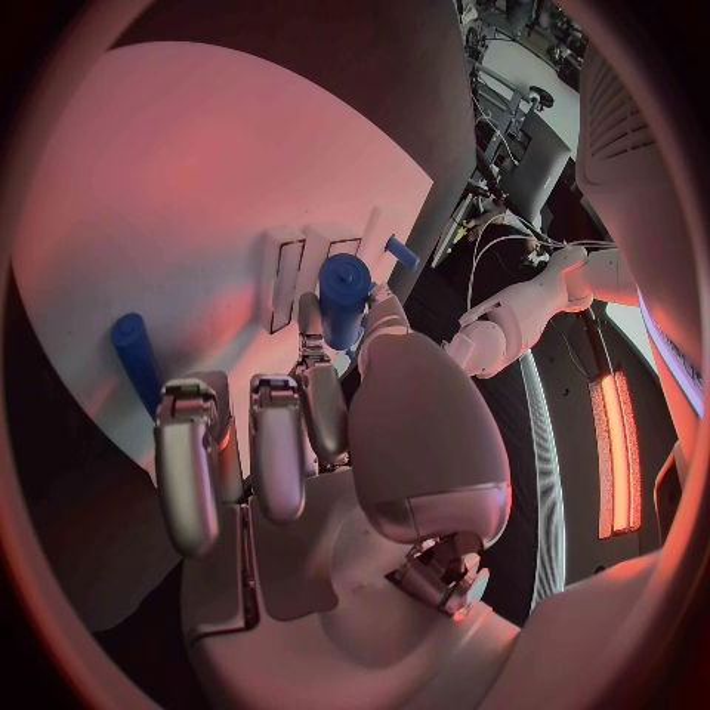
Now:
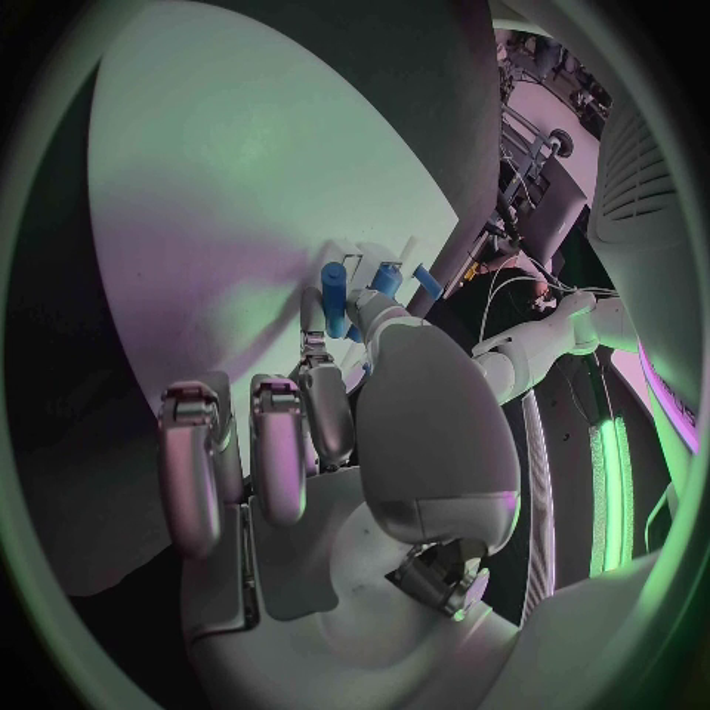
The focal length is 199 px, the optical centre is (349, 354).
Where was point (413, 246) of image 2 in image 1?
[378, 217]
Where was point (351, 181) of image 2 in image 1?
[276, 160]
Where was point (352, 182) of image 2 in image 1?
[279, 161]
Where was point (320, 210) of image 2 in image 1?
[243, 203]
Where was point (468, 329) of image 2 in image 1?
[458, 294]
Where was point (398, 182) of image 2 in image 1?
[343, 149]
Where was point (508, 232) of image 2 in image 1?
[491, 191]
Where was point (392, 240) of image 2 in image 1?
[351, 215]
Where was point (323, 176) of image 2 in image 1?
[237, 165]
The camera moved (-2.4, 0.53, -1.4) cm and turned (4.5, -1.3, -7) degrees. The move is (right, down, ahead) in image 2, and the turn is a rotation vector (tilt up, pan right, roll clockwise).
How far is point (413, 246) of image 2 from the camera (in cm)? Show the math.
Same point in image 1: (378, 217)
Lens distortion: too large to triangulate
Estimated depth ≈ 19.3 cm
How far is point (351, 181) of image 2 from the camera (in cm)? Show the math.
Same point in image 1: (276, 160)
Lens distortion: too large to triangulate
Estimated depth ≈ 9.1 cm
